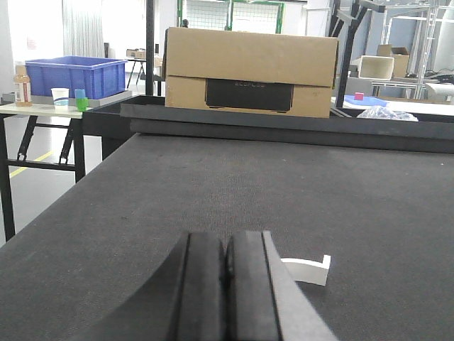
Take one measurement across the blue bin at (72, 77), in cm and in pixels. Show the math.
Real size ≈ 45.9 cm
Edges: (28, 75), (124, 80)
Size in pixels = sqrt((124 - 28)^2 + (80 - 75)^2) = 96 px
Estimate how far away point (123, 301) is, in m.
0.348
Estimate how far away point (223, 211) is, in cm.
54.6
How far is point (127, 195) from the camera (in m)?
0.582
